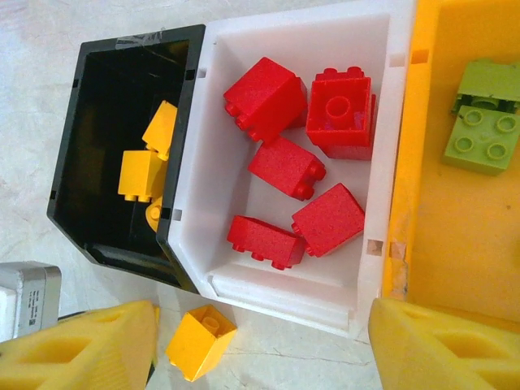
**Question:** Which answer, left or right, is the mistaken side of the gripper where the red lego at (331, 219) sits in the camera view?
**Answer:** left

**Question:** True or false: from the camera, it is false that the red lego at (331, 219) is left of the lime square studded brick at (484, 134)?
**Answer:** false

**Question:** Which side of the photo, bottom or top, should a crop start from so that the red lego at (331, 219) disappears before the lime square studded brick at (484, 134)?
**Answer:** bottom

**Question:** Would a rule saying the gripper must be to the left of the lime square studded brick at (484, 134), in the camera's view, be satisfied?
**Answer:** yes

